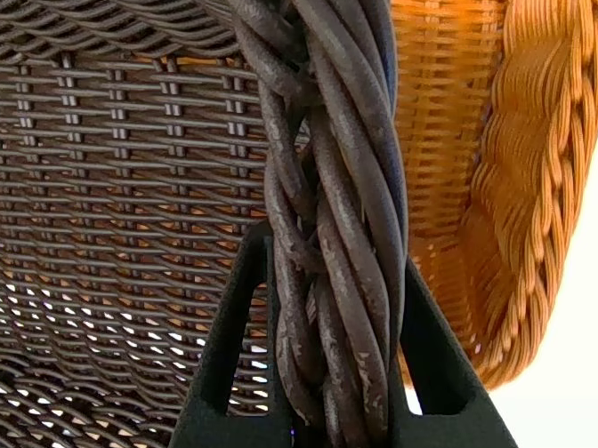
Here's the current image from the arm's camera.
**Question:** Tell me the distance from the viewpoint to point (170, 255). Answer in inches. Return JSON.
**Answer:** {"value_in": 9.1}

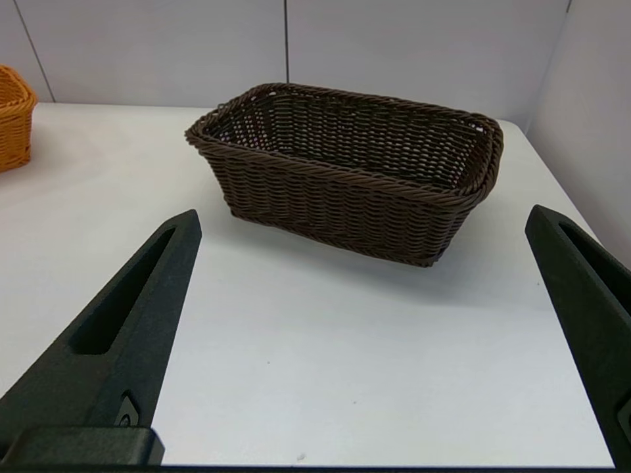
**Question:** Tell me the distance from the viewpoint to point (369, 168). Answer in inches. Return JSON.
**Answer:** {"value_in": 20.3}

